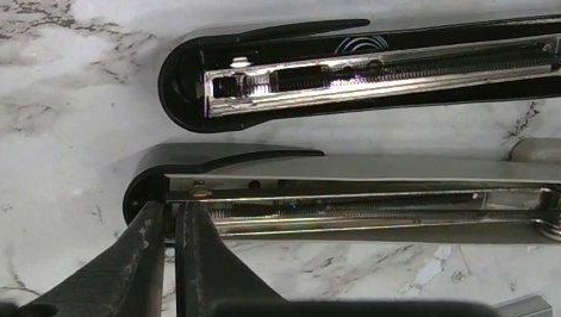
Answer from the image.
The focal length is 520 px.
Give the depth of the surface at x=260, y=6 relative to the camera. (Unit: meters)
Roughly 0.161 meters.
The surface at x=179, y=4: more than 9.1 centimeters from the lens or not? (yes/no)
Yes.
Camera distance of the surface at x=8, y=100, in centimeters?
Roughly 15.3 centimeters.
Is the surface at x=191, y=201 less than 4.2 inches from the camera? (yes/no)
No.
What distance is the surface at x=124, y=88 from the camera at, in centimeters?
Roughly 16.0 centimeters.
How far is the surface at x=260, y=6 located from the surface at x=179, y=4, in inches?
Roughly 1.0 inches.
